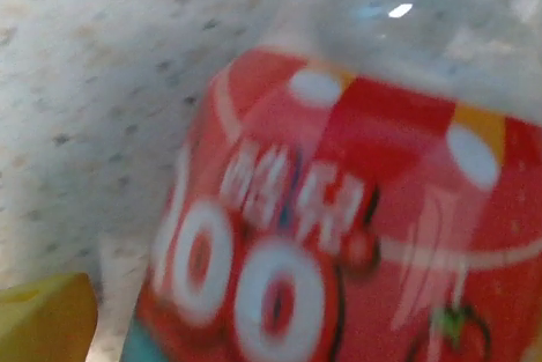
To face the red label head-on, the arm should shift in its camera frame up.
